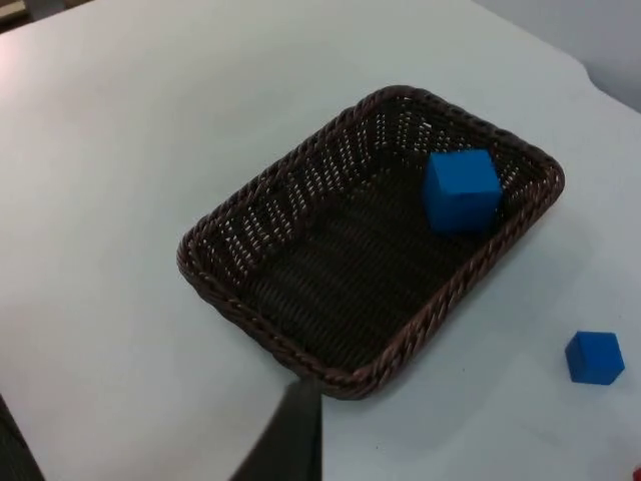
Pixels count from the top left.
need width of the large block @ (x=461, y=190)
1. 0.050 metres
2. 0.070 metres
2
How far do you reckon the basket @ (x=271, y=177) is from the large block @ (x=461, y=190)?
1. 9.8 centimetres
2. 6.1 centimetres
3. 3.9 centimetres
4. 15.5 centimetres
4
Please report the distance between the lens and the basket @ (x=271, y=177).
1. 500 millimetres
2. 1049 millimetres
1
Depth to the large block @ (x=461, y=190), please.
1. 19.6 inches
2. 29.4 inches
1
